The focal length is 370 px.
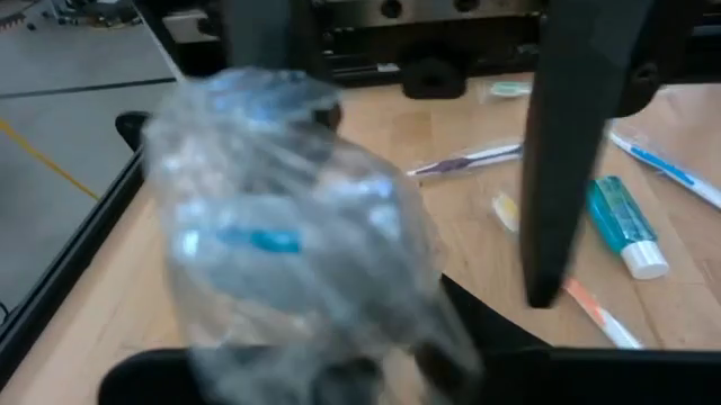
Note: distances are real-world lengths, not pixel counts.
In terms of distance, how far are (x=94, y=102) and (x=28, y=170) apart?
677 millimetres

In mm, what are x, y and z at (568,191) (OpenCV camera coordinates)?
(29, -2, 50)

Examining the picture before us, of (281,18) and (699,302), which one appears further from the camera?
(699,302)

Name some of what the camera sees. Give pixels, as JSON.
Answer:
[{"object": "crumpled wrapper", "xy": [282, 235]}]

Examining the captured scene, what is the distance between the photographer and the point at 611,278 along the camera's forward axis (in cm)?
26.6

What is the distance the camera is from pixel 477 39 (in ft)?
0.358

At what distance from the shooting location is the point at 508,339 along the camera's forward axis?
61 mm

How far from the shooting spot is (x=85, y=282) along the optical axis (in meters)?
0.346

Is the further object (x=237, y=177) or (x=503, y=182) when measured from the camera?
(x=503, y=182)

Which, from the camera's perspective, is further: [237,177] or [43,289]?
[43,289]

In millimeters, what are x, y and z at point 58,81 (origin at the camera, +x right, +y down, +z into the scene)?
(-2432, -992, 2873)

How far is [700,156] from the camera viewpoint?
1.061ft

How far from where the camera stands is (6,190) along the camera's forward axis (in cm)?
199.3

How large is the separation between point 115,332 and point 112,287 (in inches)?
2.03

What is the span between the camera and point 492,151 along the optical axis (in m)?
0.362

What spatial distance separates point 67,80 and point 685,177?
3.791 meters

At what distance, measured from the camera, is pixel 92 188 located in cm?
188.1
